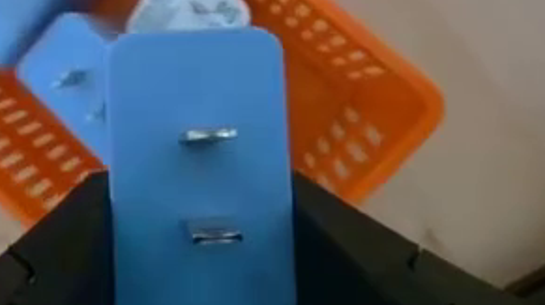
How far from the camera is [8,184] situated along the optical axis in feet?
0.61

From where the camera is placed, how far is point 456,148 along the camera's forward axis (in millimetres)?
236

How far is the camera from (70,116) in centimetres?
17.9

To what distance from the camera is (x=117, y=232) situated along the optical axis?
0.302 ft

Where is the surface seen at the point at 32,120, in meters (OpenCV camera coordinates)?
(-0.089, -0.011, 0.215)

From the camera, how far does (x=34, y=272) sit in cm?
6.6

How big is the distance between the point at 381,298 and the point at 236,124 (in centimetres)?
3.6

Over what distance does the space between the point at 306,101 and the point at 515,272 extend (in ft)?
0.32

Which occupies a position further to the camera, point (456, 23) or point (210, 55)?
point (456, 23)

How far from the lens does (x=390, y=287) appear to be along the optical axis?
7.1 centimetres

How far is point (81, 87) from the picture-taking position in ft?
0.58

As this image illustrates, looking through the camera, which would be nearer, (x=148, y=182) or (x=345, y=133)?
(x=148, y=182)

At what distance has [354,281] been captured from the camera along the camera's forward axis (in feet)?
0.25

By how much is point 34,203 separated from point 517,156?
0.17m

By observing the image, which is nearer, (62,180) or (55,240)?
(55,240)

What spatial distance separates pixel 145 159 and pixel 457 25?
16.5cm

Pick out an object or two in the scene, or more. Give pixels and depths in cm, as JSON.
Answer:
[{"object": "blue plug adapter", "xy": [197, 180], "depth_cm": 9.5}, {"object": "orange tray", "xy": [66, 158], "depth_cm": 21.6}]

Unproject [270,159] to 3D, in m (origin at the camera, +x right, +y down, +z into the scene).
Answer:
(-0.001, 0.001, 0.097)
